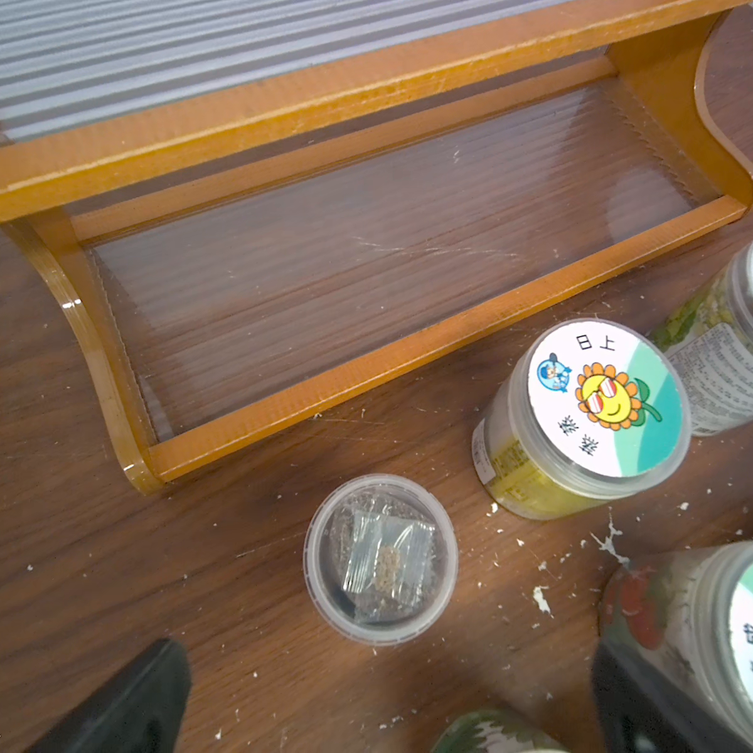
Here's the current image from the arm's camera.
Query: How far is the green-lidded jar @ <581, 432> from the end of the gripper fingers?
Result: Roughly 14.0 centimeters.
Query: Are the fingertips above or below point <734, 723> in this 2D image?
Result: Above.
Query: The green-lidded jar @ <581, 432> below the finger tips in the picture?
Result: No.
